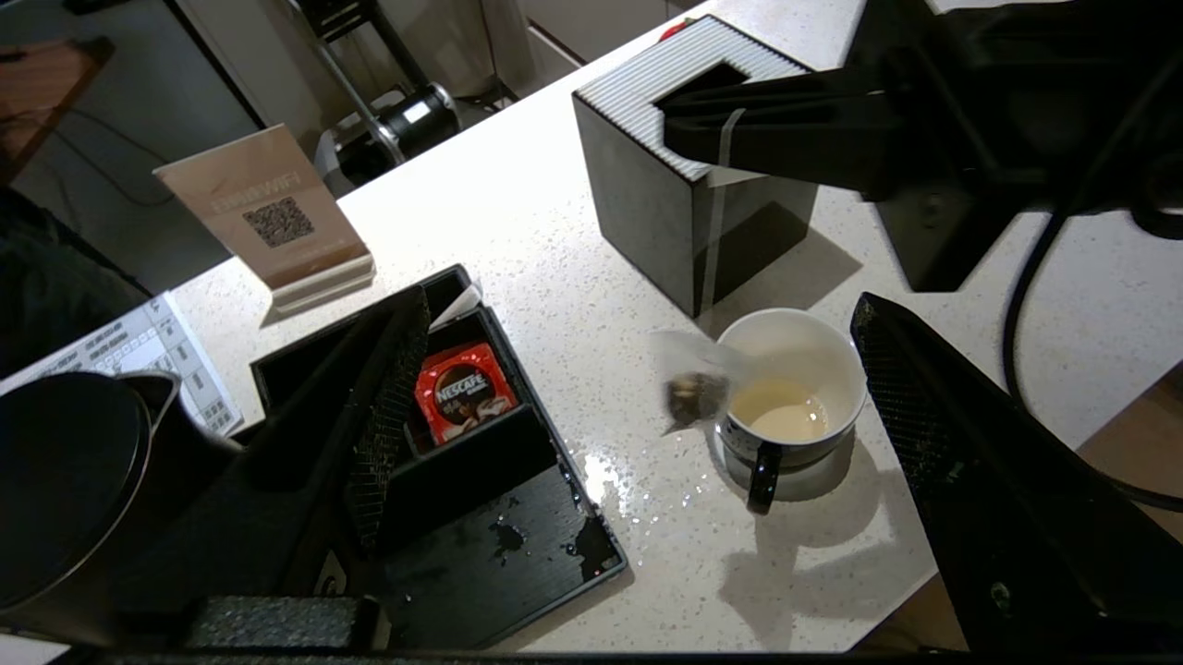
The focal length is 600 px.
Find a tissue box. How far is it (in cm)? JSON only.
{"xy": [651, 186], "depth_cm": 41.2}
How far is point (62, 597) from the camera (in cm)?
26.1
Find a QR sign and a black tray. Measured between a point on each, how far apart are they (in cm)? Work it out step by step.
QR sign: at (277, 220), depth: about 51.1 cm
Black tray: at (494, 546), depth: about 41.7 cm
Offset across the image: about 31.9 cm
Depth offset = 51.1 - 41.7 = 9.4 cm
Total distance = sqrt(offset across the image^2 + depth offset^2) = sqrt(31.9^2 + 9.4^2) = 33.3 cm
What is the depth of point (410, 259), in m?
0.572
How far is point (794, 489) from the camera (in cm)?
40.4
